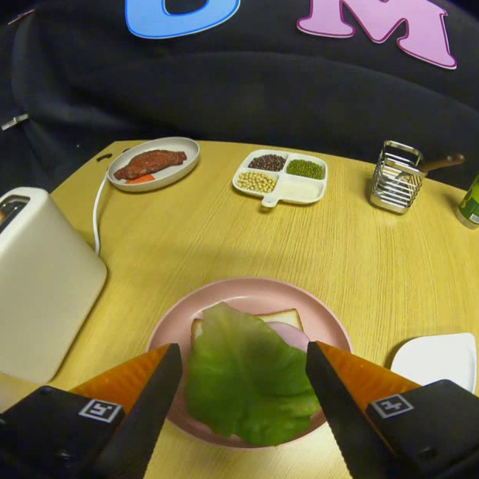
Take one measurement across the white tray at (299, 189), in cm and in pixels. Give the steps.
Physical size ≈ 16.6 cm
Edges: (234, 173), (325, 187)
Size in pixels = sqrt((325 - 234)^2 + (187 - 173)^2) = 92 px
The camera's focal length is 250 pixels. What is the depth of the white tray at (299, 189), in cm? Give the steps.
Depth = focal length * physical size / size in pixels = 250 * 16.6 / 92 = 45.1 cm
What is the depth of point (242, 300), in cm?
27.3
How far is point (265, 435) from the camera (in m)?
0.151
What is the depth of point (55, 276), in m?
0.209
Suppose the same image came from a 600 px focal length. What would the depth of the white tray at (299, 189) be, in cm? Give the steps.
Depth = focal length * physical size / size in pixels = 600 * 16.6 / 92 = 108.3 cm
